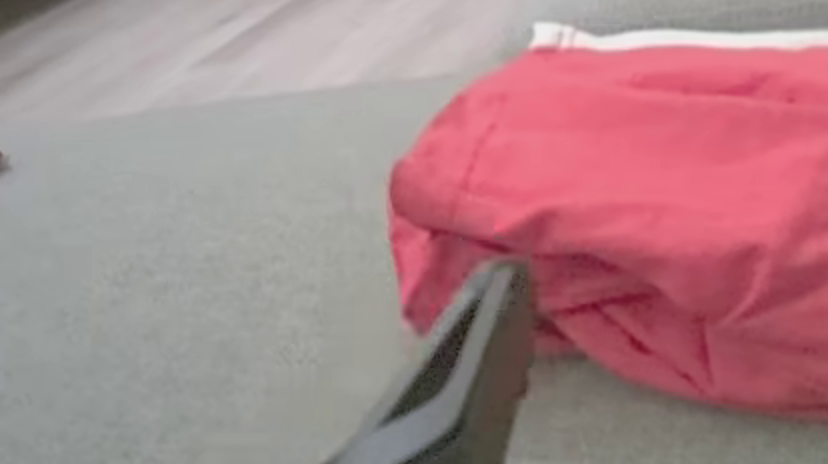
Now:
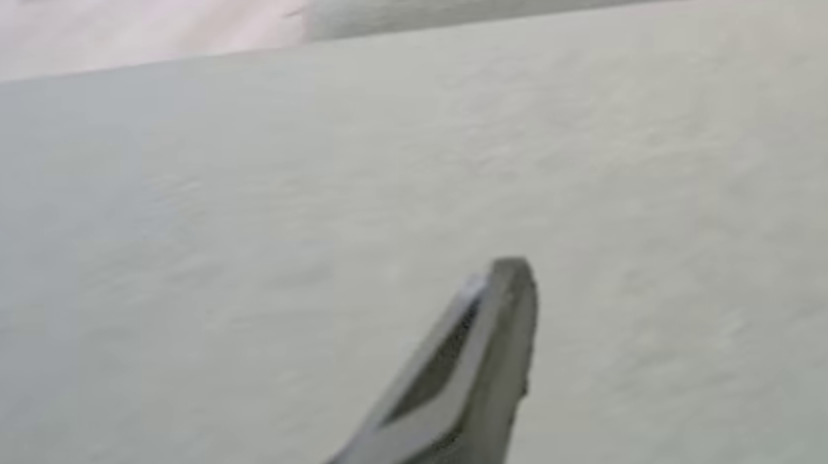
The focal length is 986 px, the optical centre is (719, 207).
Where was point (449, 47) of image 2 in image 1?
hidden
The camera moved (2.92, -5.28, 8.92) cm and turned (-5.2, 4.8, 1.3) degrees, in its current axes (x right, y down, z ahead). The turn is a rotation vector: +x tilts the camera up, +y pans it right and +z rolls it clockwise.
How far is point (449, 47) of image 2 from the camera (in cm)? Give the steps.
Match in image 1: hidden, so can't triangulate
Estimated depth ~ 37.0 cm
